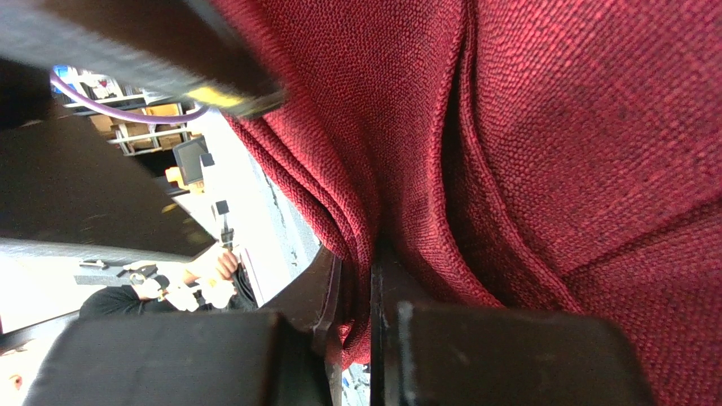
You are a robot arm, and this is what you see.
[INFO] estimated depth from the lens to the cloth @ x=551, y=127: 3 inches.
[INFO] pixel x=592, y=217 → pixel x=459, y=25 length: 2 inches.
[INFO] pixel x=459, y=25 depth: 3 inches.
